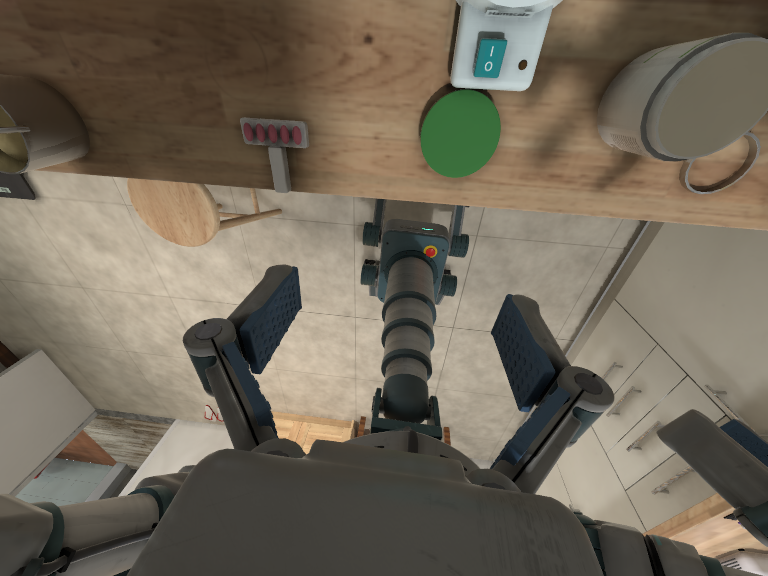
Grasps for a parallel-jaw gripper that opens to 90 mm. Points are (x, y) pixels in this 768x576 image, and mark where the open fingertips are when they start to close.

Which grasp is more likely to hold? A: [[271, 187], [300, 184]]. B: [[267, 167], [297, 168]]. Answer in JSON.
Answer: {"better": "B", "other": "off_balance"}

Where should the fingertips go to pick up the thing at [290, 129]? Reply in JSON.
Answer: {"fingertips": [[244, 146], [314, 153]]}

